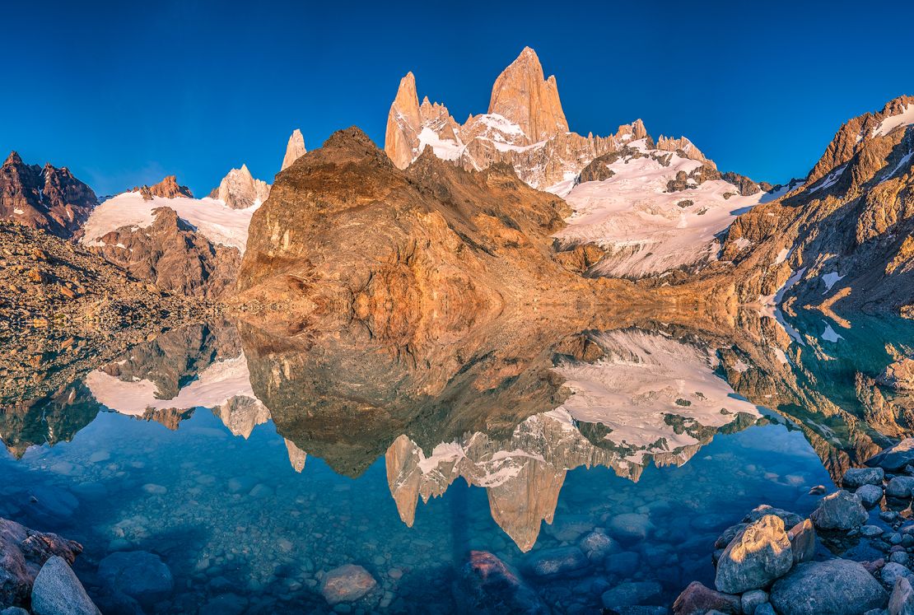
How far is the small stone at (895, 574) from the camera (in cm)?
561.9
